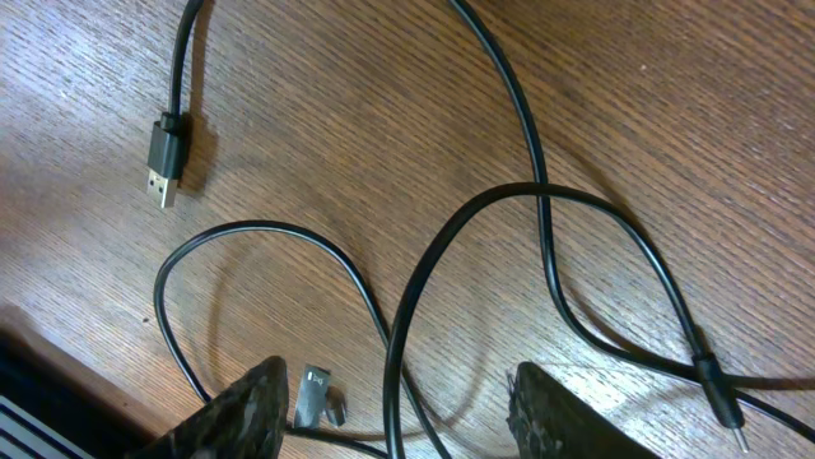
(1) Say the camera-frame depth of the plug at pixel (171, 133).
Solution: 14.7 centimeters.
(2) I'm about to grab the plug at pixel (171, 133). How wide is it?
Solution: 1.3 centimeters.
